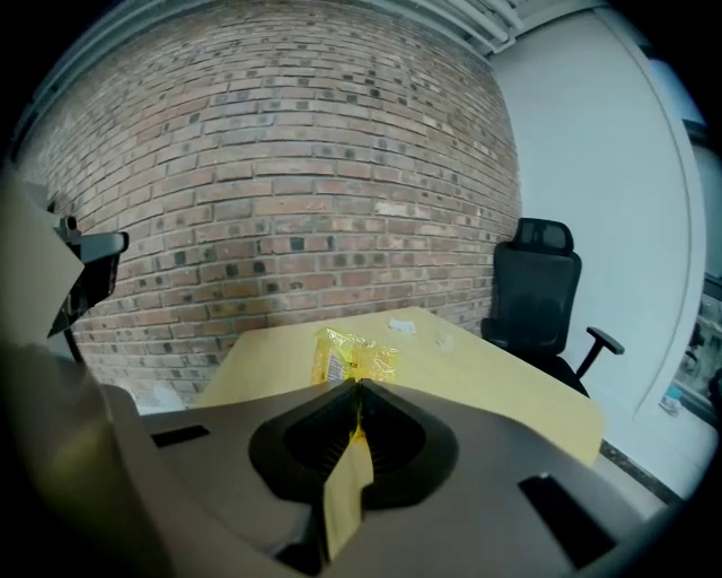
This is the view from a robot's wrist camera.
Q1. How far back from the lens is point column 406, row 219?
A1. 572 mm

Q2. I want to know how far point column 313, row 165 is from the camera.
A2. 431 mm

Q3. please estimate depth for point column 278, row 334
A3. 448 mm

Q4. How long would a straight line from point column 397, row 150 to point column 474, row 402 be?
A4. 738 mm

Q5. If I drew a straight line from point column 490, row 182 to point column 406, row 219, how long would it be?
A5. 605 mm

